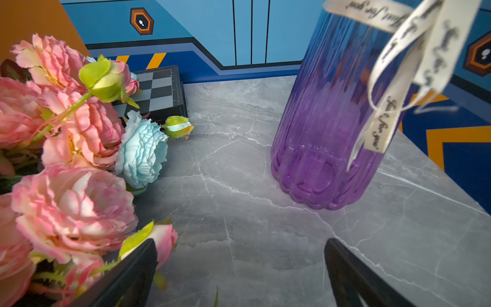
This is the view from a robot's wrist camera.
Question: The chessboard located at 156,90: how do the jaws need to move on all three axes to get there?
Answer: left: 0.151 m, up: 0.039 m, forward: 0.254 m

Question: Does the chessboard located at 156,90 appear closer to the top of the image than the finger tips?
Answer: yes

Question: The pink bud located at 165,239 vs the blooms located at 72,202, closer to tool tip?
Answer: the pink bud

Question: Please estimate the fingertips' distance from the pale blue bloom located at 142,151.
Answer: about 0.121 m

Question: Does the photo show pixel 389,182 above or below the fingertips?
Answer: above

